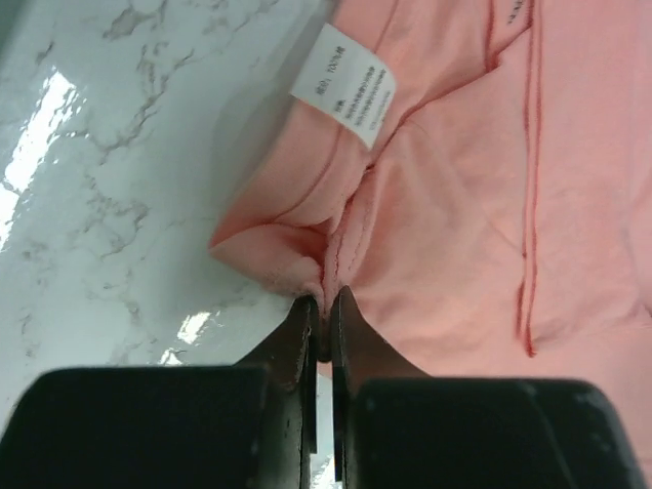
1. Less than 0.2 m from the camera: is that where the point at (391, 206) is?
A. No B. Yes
B. Yes
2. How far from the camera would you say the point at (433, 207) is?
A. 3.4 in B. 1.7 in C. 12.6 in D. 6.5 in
D. 6.5 in
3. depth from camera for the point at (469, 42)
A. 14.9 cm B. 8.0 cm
A. 14.9 cm
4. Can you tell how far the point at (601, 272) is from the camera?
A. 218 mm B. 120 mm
A. 218 mm
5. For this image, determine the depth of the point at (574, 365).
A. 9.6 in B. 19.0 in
A. 9.6 in
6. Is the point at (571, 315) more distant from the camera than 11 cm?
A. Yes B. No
A. Yes
